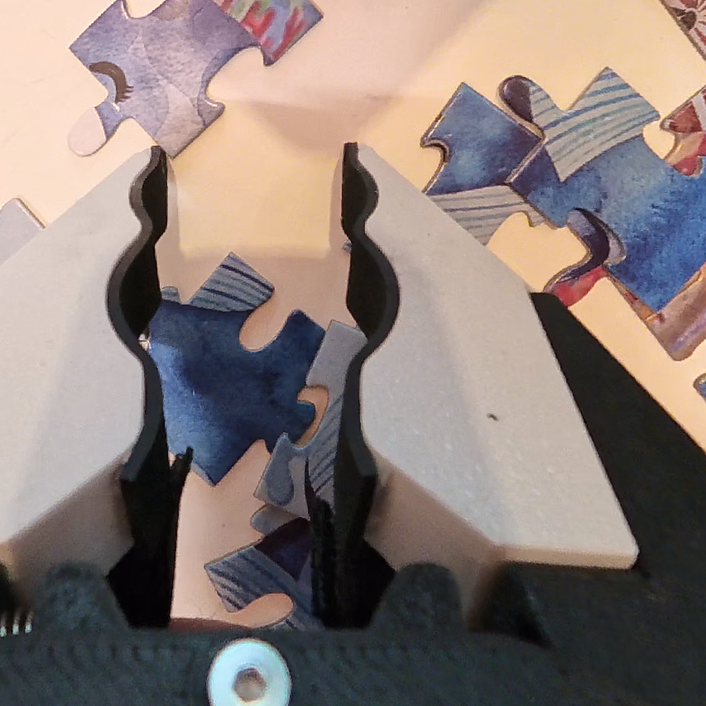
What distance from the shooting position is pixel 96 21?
0.431 ft

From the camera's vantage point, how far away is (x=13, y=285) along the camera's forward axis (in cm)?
8.8

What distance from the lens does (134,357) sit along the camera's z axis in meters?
0.08

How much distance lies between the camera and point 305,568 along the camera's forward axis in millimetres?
177

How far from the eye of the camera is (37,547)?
0.06 metres

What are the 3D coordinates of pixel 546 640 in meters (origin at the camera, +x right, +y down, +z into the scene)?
(0.015, 0.022, 0.064)

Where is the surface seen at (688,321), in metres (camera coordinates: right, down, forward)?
(0.077, -0.011, 0.173)

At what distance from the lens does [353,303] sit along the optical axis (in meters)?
0.11

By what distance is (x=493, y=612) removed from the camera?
0.238ft

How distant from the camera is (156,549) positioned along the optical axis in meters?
0.17

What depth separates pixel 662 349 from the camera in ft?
0.57
